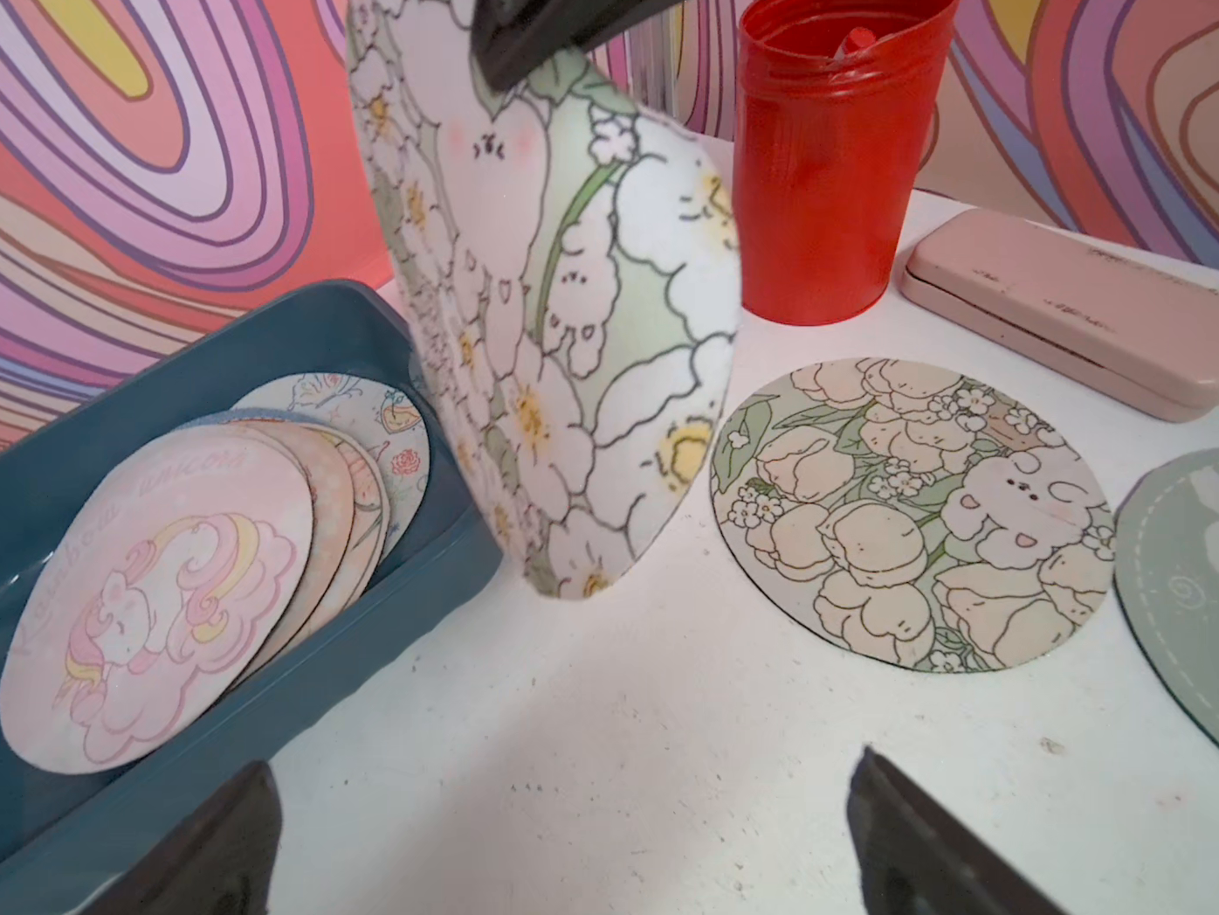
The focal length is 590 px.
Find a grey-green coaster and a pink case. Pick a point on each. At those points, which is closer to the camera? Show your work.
Grey-green coaster: at (1209, 520), depth ≈ 26.1 cm
Pink case: at (1145, 334), depth ≈ 29.3 cm
Comparison: 26.1 < 29.3
Answer: grey-green coaster
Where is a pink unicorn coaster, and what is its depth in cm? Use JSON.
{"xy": [161, 592], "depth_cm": 30.5}
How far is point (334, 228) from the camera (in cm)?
50.7
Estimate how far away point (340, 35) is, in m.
0.454
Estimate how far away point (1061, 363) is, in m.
0.321
